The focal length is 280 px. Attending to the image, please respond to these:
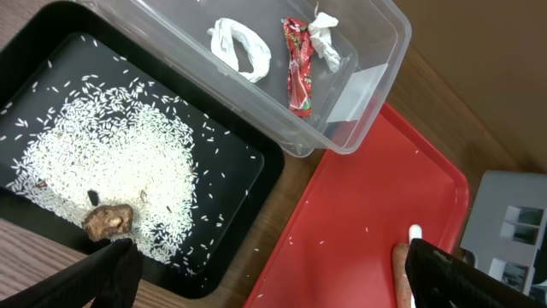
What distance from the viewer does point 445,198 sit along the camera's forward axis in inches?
18.88

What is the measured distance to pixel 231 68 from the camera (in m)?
0.235

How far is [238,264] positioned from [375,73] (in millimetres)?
281

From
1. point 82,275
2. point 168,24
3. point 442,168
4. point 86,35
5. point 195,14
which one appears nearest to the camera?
point 82,275

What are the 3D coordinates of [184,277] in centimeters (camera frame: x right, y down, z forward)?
(-9.9, 13.6, 30.6)

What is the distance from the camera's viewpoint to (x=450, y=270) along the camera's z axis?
2.82 inches

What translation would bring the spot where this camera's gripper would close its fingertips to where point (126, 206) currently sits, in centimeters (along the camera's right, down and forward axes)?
(-14.7, 1.8, 18.1)

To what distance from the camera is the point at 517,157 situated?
569 millimetres

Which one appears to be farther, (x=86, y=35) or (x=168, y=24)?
(x=86, y=35)

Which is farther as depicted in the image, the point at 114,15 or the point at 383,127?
the point at 383,127

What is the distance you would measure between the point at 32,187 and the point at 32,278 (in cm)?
8.5

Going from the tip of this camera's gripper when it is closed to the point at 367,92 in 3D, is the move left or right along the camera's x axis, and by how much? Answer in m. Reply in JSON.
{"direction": "right", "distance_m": 0.108}

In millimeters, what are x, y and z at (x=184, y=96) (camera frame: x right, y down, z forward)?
(-100, -66, 310)

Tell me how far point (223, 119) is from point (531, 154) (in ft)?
2.015

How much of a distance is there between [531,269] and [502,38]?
0.336 meters

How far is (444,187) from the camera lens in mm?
479

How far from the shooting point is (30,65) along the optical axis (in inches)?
10.05

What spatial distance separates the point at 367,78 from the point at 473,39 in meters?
0.210

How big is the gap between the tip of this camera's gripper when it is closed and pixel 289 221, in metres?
0.274

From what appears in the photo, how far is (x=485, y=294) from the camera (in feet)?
0.197

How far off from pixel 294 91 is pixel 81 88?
232mm

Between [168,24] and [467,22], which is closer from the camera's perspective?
[168,24]

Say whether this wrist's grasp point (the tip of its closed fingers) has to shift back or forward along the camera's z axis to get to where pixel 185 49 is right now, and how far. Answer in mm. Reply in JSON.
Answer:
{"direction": "forward", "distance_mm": 143}

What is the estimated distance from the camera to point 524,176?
1.549 feet

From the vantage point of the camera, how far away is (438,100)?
19.08 inches

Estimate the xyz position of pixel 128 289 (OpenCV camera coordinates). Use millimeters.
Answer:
(-46, 43, 88)

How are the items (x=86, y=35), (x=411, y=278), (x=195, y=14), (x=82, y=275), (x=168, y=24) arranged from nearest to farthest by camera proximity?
(x=82, y=275)
(x=411, y=278)
(x=168, y=24)
(x=86, y=35)
(x=195, y=14)
